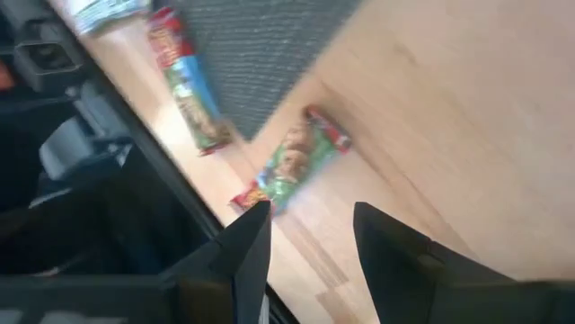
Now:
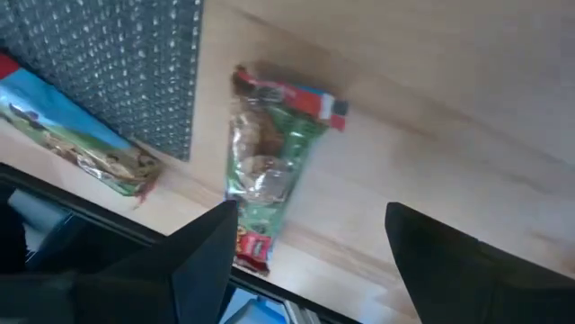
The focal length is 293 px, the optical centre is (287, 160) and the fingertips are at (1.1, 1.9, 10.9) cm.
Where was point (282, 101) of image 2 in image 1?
[322, 128]
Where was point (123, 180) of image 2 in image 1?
[205, 136]
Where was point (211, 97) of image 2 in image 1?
[287, 112]
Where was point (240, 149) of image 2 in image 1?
[288, 143]
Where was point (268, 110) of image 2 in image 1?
[313, 129]
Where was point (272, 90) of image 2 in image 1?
[320, 121]
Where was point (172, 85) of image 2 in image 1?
[268, 98]
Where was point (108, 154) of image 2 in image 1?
[209, 118]
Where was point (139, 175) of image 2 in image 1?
[218, 138]
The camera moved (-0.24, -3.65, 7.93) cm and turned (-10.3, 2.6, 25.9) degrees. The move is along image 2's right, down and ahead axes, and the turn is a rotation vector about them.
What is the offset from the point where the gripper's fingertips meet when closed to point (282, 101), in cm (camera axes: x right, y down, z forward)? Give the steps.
Same point in image 1: (322, 128)
Lens distortion: small
Corrected for the turn = (322, 128) rotated by (10.3, -2.6, -25.9) degrees = (280, 65)
Parallax in y = 65 - 101 = -36 px
Pixels from centre = 65 - 160 = -95 px
Depth = (focal length * move down - pixels from centre * move ahead) / parallax = (293 * (-3.65) - (-95) * 7.93) / (-36) = (-1069.45 - (-753.35)) / (-36) = -316.1 / (-36) = 8.8 cm
Right of the camera = (x - centre x) * depth / focal length = (282 - 287) * 8.8 / 293 = -0.2 cm
Down from the camera = (y - centre y) * depth / focal length = (101 - 160) * 8.8 / 293 = -1.8 cm
Offset = (right, down, depth) - fingertips = (-0.2, -1.8, 8.8) - (1.1, 1.9, 10.9) = (-1.3, -3.7, -2.1) cm
Would closing now pinch that exact spot? no
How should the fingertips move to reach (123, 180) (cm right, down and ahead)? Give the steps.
Same point in image 1: (205, 136)
Lens distortion: small
Corrected for the turn = (205, 136) rotated by (10.3, -2.6, -25.9) degrees = (175, 126)
Parallax in y = 126 - 180 = -54 px
Pixels from centre = 126 - 160 = -34 px
Depth = (focal length * move down - pixels from centre * move ahead) / parallax = (293 * (-3.65) - (-34) * 7.93) / (-54) = (-1069.45 - (-269.62)) / (-54) = -799.83 / (-54) = 14.8 cm
Right of the camera = (x - centre x) * depth / focal length = (123 - 287) * 14.8 / 293 = -8.3 cm
Down from the camera = (y - centre y) * depth / focal length = (180 - 160) * 14.8 / 293 = 1.0 cm
Offset = (right, down, depth) - fingertips = (-8.3, 1.0, 14.8) - (1.1, 1.9, 10.9) = (-9.4, -0.9, 3.9) cm
Would closing now pinch that exact spot? no
